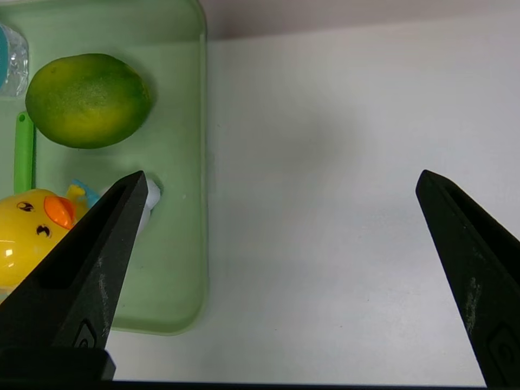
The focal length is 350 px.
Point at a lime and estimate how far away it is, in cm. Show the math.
Location: (88, 100)
Endpoints: (27, 111), (149, 91)
Size in the image = √((149 − 27)² + (111 − 91)²) = 124 px
Actual size ≈ 8.3 cm
Depth = focal length × actual size / size in the image = 350 × 8.3 / 124 = 23.4 cm
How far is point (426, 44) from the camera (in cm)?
24.7
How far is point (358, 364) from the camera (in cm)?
25.5
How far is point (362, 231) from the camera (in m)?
0.255
